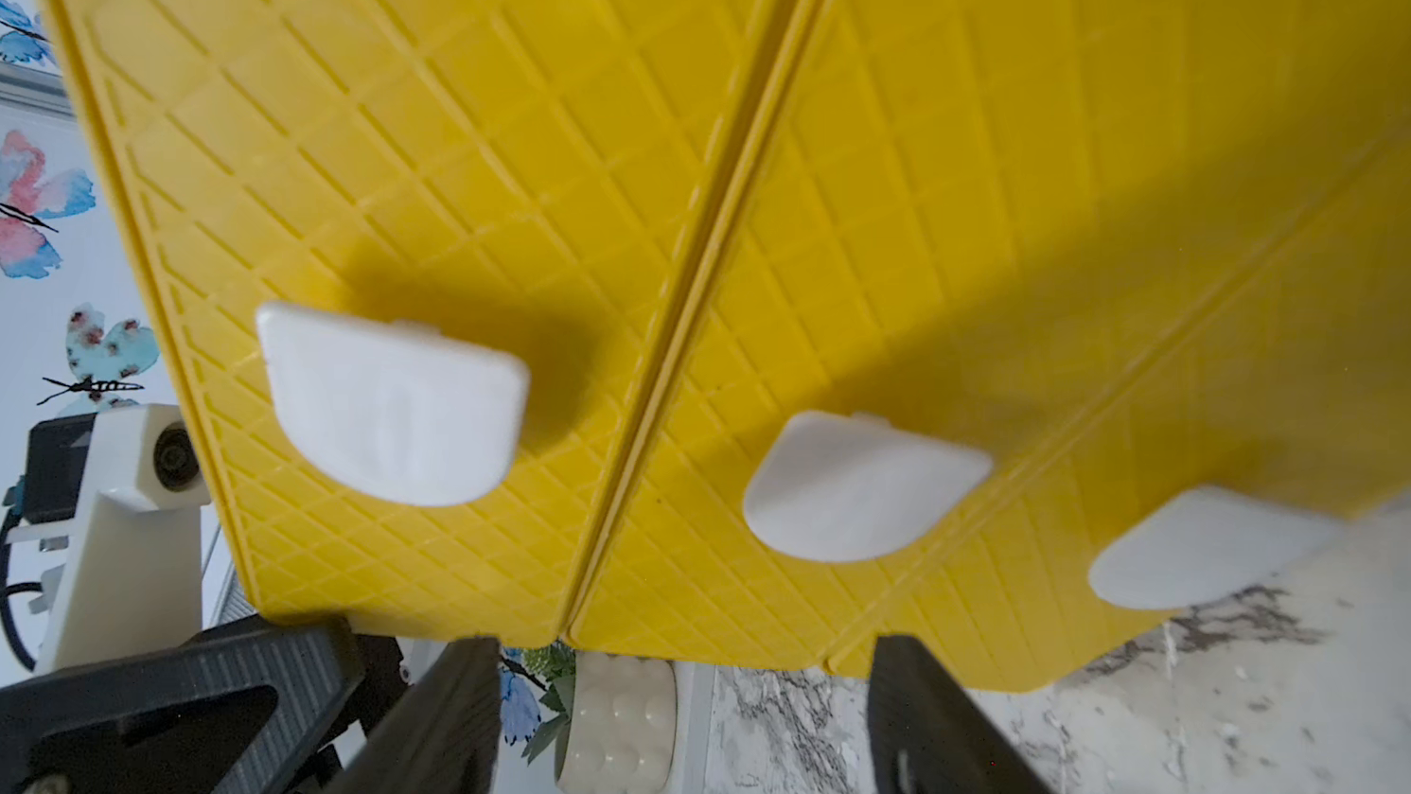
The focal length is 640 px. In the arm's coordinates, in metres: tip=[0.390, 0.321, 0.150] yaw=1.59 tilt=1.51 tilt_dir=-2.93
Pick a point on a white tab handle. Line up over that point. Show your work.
White tab handle: pixel (394, 404)
Spot straight below the gripper: (1394, 788)
Offset right in the picture ~ 0.022 m (measured in the arm's xy plane; from this camera angle, the point appears left of the landing spot)
Offset up in the picture ~ 0.019 m
Picture right, in the arm's axes = (cos(yaw), sin(yaw)) = (cos(1.59), sin(1.59)) = (-0.019, 1.000)
Picture up, in the arm's axes = (-sin(yaw), cos(yaw)) = (-1.000, -0.019)
Move = offset right * picture right + offset up * picture up = 0.022 * (-0.019, 1.000) + 0.019 * (-1.000, -0.019) = (-0.019, 0.022) m
Goal = tip + move = (0.390, 0.321) + (-0.019, 0.022) = (0.371, 0.343) m
Length of the move = sqrt((-0.019)**2 + 0.022**2) = 0.029 m
Lined up already (within 0.02 m)? 0.029 >= 0.02, so no
